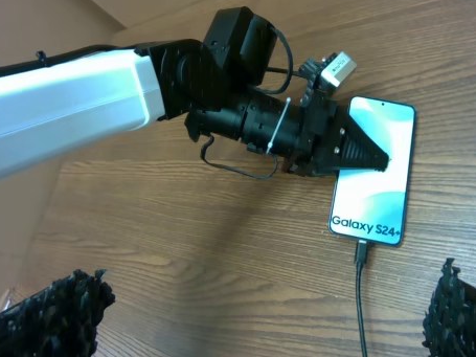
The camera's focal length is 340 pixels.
> How much farther forward along the tool axis is the phone @ (367, 219) than the fingertips?
A. 0.13 meters B. 0.04 meters C. 0.24 meters D. 0.07 meters
C
> What's the left-right separation from the fingertips to the phone @ (367, 219)?
A. right by 0.10 meters B. left by 0.10 meters
A
